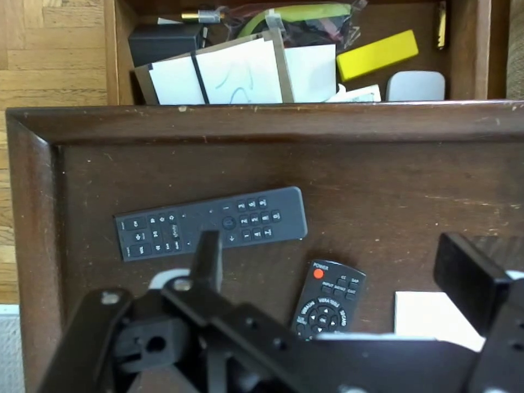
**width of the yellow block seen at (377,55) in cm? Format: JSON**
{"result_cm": 3.0}

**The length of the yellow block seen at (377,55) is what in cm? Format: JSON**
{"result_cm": 8.4}

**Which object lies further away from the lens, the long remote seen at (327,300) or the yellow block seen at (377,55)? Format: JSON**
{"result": "yellow block"}

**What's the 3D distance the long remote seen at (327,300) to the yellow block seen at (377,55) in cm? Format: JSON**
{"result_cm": 26.5}

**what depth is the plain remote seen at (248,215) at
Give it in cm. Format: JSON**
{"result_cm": 34.8}

